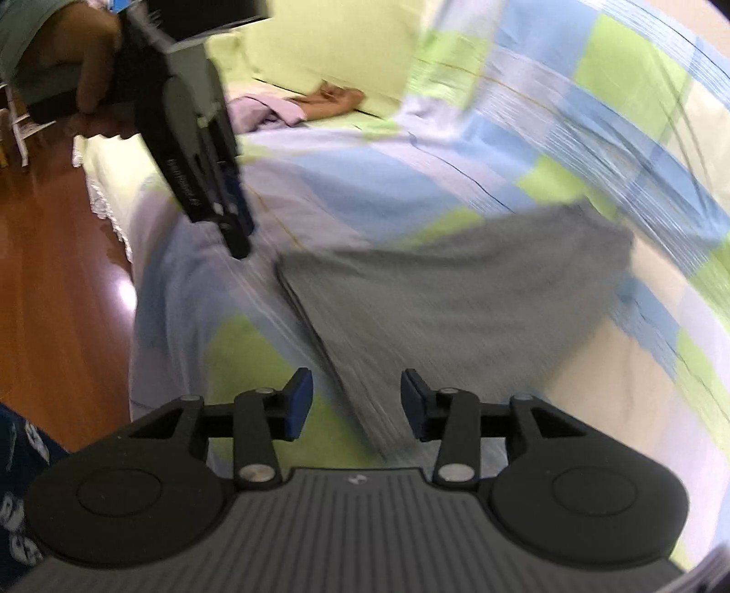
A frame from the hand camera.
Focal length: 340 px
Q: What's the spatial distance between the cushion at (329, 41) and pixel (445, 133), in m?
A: 0.443
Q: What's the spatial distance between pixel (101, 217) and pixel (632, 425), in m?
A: 1.570
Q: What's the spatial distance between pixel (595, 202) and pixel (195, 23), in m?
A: 0.595
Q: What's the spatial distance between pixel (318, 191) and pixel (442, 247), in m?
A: 0.144
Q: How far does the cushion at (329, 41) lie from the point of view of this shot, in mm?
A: 685
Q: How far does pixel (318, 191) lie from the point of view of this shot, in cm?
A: 35.5
